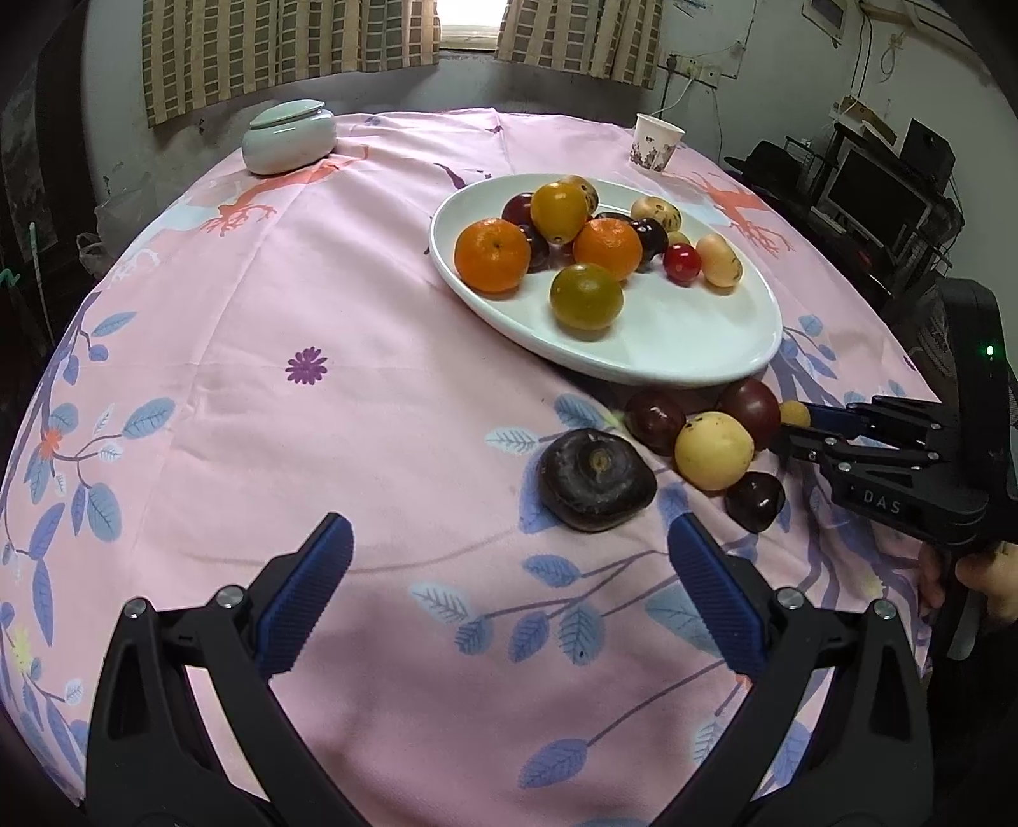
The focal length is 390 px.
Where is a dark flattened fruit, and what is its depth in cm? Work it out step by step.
Location: (595, 478)
Endpoints: (557, 437), (625, 522)
Apparent size = sqrt((625 - 557)^2 + (522 - 437)^2) = 109 px
True size ≈ 4.5 cm
Depth = focal length * true size / apparent size = 390 * 4.5 / 109 = 16.1 cm
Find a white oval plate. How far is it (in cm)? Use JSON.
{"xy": [687, 343], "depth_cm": 23.0}
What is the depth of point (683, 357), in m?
0.221
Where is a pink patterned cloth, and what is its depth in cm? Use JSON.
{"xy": [382, 413], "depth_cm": 18.0}
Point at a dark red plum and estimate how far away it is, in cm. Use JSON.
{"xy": [750, 404], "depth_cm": 17.0}
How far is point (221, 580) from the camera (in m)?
0.118
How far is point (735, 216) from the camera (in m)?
0.398
